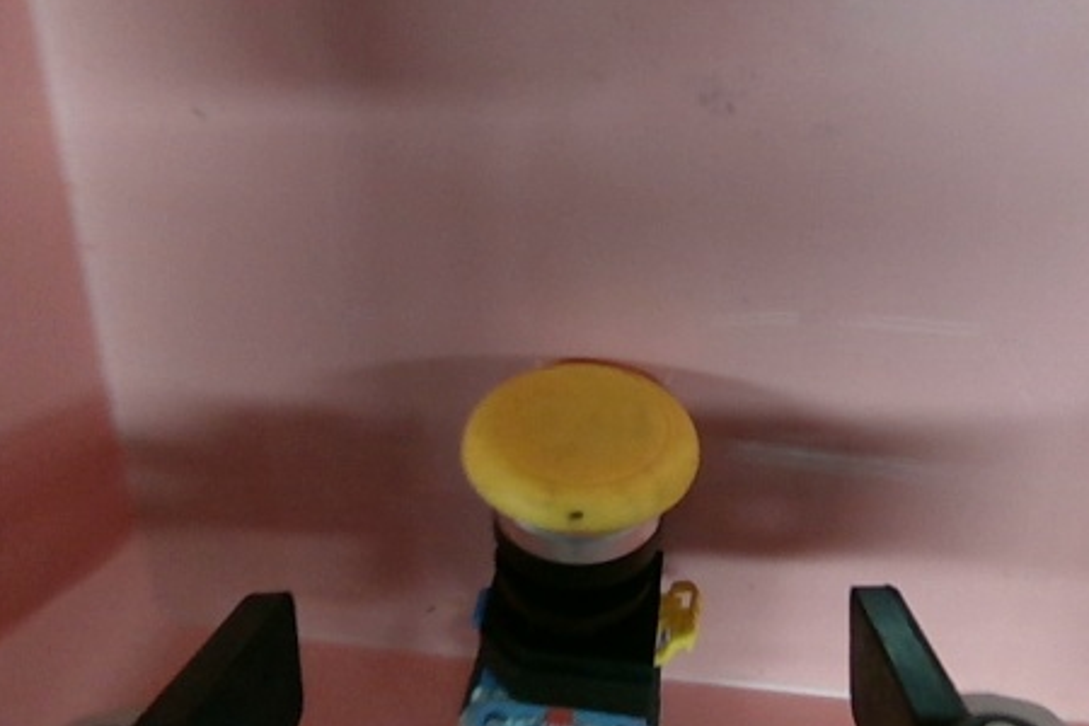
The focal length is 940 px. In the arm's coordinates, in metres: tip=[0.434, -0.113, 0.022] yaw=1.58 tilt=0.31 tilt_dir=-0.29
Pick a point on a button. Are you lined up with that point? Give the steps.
Button: pixel (577, 579)
Where the gripper would land: (575, 606)
Error right in the picture: about 0.001 m
Error up in the picture: about 0.008 m
Picture right, in the arm's axes = (cos(yaw), sin(yaw)) = (cos(1.58), sin(1.58)) = (-0.009, 1.000)
Picture up, in the arm's axes = (-sin(yaw), cos(yaw)) = (-1.000, -0.009)
Move = error right * picture right + error up * picture up = 0.001 * (-0.009, 1.000) + 0.008 * (-1.000, -0.009) = (-0.008, 0.001) m
Target = tip + move = (0.434, -0.113) + (-0.008, 0.001) = (0.426, -0.112) m
Distance to move = sqrt((-0.008)^2 + 0.001^2) = 0.008 m
Lined up (within 0.02 m)? 0.008 < 0.02, so yes
